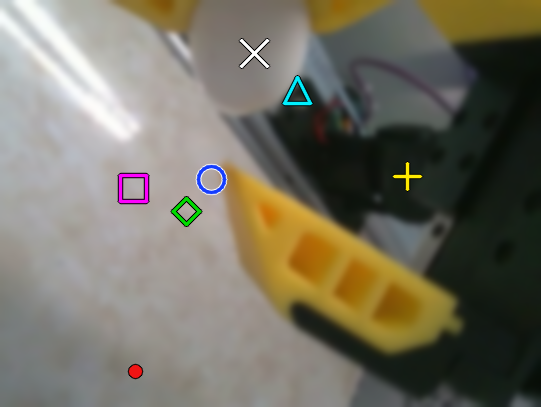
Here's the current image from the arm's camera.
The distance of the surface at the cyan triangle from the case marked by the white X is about 407 millimetres.
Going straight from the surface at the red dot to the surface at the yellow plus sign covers 290 millimetres.
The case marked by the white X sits 80 millimetres from the camera.
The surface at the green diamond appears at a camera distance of 394 millimetres.
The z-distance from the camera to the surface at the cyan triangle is 476 millimetres.
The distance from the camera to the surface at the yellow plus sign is 448 millimetres.
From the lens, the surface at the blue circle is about 412 millimetres away.
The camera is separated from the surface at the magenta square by 354 millimetres.
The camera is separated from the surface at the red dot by 371 millimetres.
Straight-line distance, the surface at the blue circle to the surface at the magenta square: 78 millimetres.
